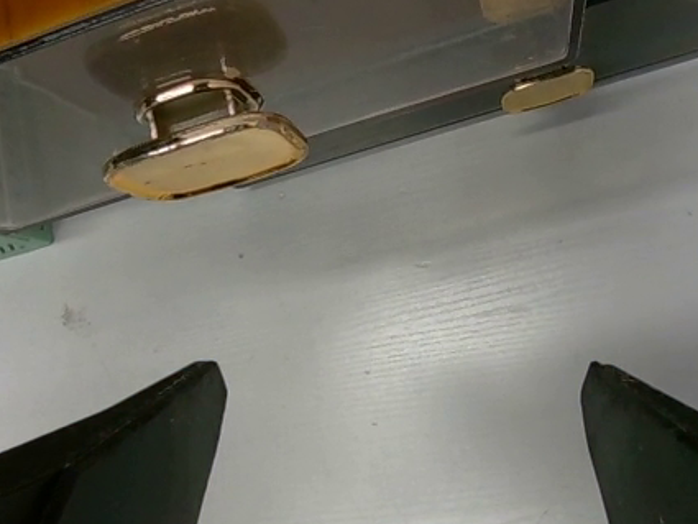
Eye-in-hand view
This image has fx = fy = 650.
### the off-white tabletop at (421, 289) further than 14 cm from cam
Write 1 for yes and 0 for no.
1

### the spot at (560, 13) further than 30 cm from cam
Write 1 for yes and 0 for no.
0

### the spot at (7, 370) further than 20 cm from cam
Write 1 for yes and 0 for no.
1

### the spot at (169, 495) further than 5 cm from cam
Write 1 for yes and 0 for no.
1

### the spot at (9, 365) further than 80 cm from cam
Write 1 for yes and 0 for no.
0

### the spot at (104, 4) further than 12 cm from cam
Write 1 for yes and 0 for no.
1

